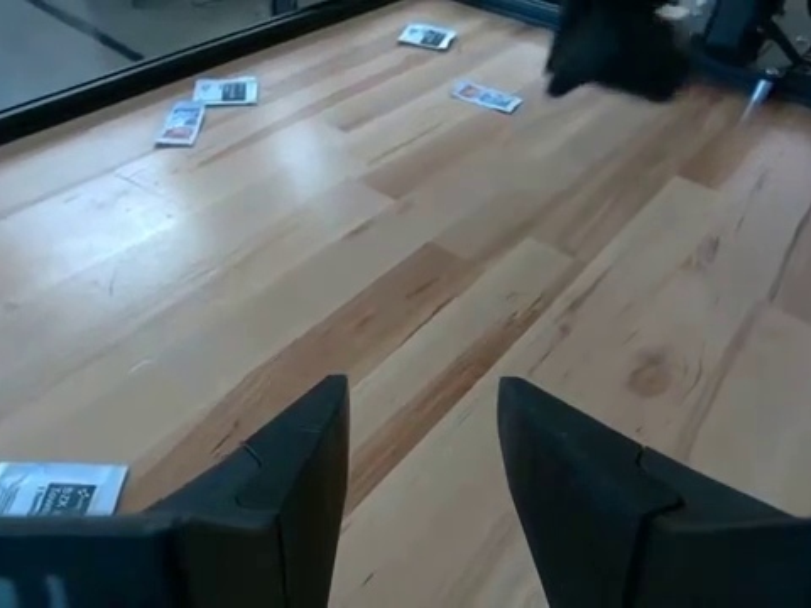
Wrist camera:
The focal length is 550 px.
[request] Along the direction of approach, how far does the white packet located at x=34, y=488 lie ahead of the tips, in cm?
[reply] 9.3
[request] Which way should I jog the tool to line it up with the white packet located at x=34, y=488, left or right?
[reply] left
[request] Vertical offset of the white packet located at x=34, y=488 w.r.t. gripper axis, end-effector frame. (in cm) Count down as positive.
[reply] 9.6
